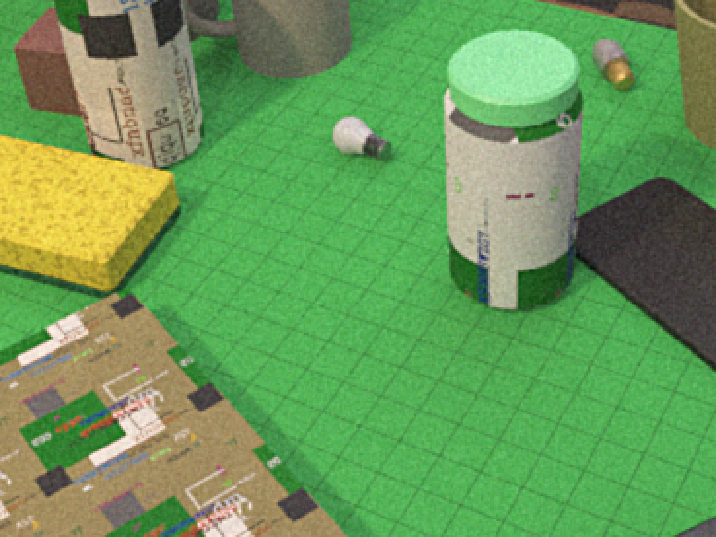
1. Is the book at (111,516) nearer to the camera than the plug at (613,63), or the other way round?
book
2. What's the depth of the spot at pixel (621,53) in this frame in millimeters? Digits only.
765
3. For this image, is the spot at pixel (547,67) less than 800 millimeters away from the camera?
yes
